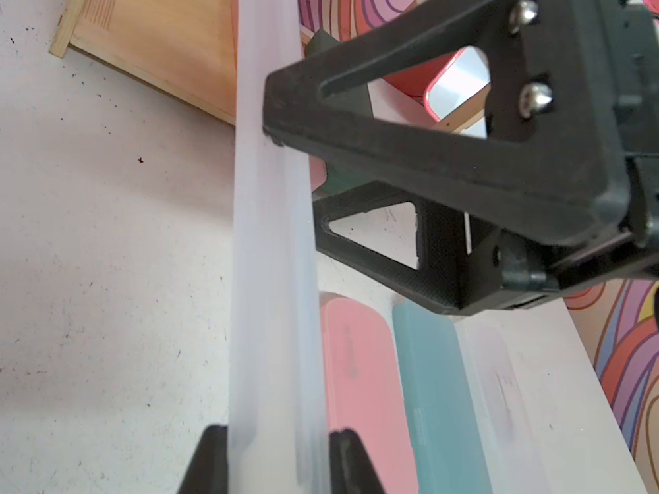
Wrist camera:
Query: For the log: distance between the surface at <91, 158> and the surface at <580, 143>?
Result: ~27.1 cm
Query: Which object, the surface at <91, 158> or the surface at <605, 313>, has more distance to the camera?
Result: the surface at <605, 313>
Query: What's the difference between how far the surface at <88, 161> is and how far the surface at <590, 236> is from the camera?
Result: ~16.5 cm
Query: How far off is the surface at <548, 346> from whoever took this picture?
Result: ~63.4 cm
Query: What distance is there between the surface at <605, 313> and the surface at <88, 161>?
Result: ~80.4 cm
Query: Tell me the distance from the viewpoint to the surface at <580, 143>.
Result: ~9.7 cm
